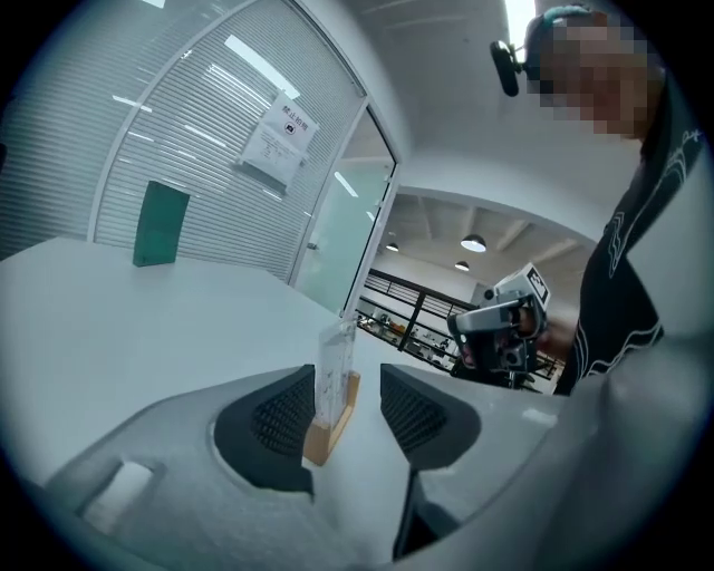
What is the Euclidean distance between the point at column 355, row 290 and the point at column 234, row 215? I need it in centimetres. Roughly is fine.
Answer: 145 centimeters.
What is the Euclidean distance between the point at column 438, row 281 and the point at column 301, row 355? I need it in centimetres. Roughly is fine.
Answer: 575 centimeters.
What is the Euclidean distance between the point at column 425, row 148 and the point at column 478, row 360? I need it in centimetres. Roughly is fine.
Answer: 262 centimeters.
